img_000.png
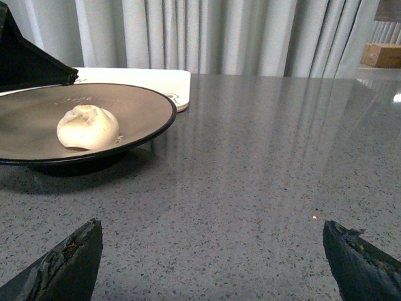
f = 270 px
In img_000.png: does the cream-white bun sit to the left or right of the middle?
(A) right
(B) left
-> B
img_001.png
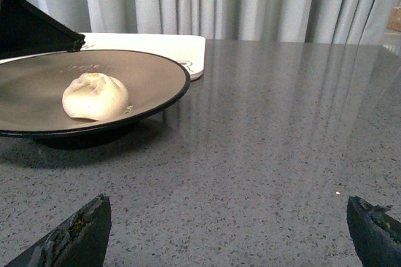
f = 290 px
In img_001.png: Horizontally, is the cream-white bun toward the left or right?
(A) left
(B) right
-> A
